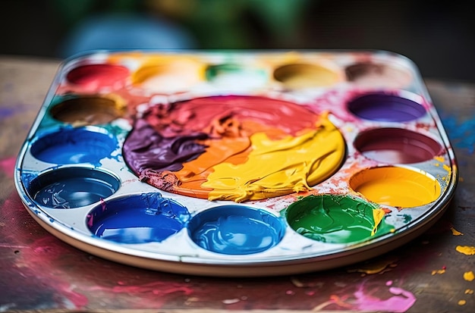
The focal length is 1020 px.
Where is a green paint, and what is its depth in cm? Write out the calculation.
Pixel: (335, 218)
Endpoints: (283, 214), (393, 226)
Apparent size = √((393 - 283)² + (226 - 214)²) = 111 px
Real size ≈ 5.0 cm
Distance = focal length · real size / apparent size = 1020 · 5.0 / 111 = 45.9 cm
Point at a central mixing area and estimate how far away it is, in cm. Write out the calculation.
Pixel: (234, 147)
Endpoints: (123, 147), (344, 148)
Apparent size = √((344 - 123)² + (148 - 147)²) = 221 px
Real size ≈ 10.8 cm
Distance = focal length · real size / apparent size = 1020 · 10.8 / 221 = 49.8 cm
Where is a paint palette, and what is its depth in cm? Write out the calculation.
Pixel: (236, 160)
Endpoints: (17, 160), (454, 160)
Apparent size = 454 - 17 = 437 px
Real size ≈ 20.8 cm
Distance = focal length · real size / apparent size = 1020 · 20.8 / 437 = 48.5 cm
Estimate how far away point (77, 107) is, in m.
0.550
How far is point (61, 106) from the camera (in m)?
0.545
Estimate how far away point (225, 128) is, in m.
0.517
